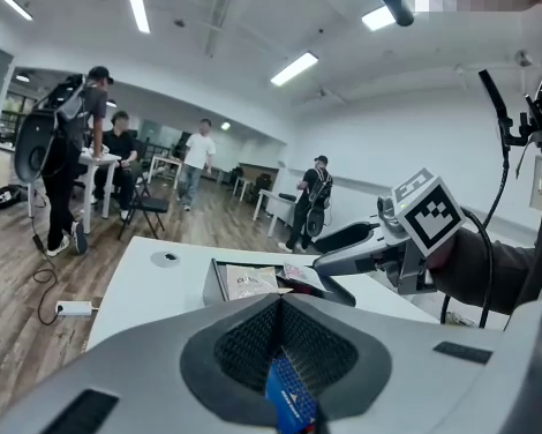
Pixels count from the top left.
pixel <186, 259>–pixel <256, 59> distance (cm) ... 415.5
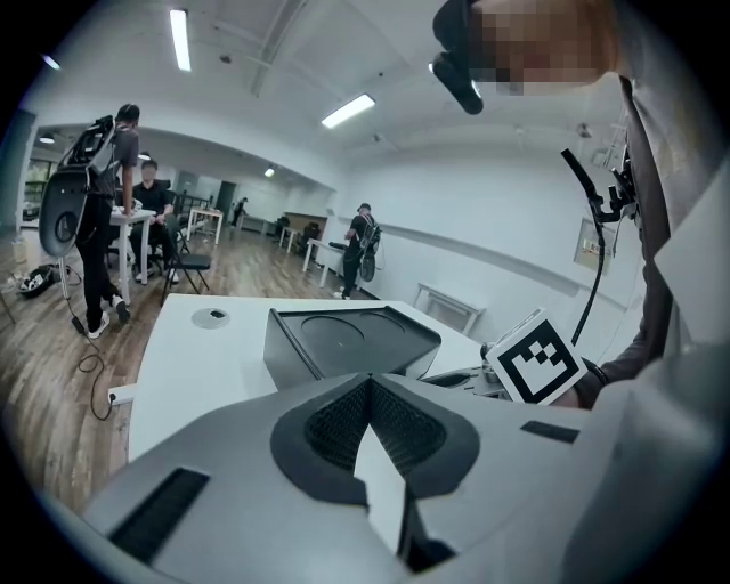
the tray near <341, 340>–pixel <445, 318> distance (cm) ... 252.9
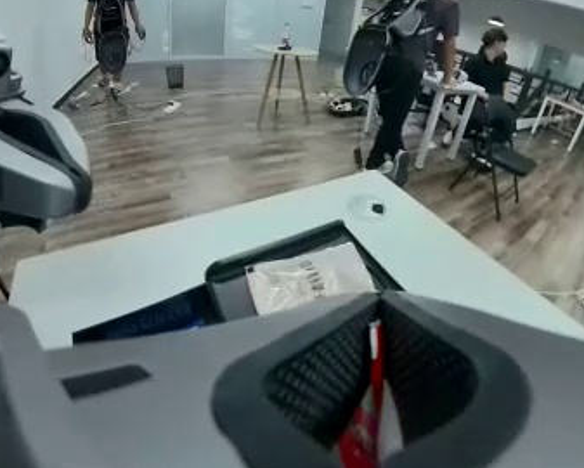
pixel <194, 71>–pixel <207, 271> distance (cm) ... 456.5
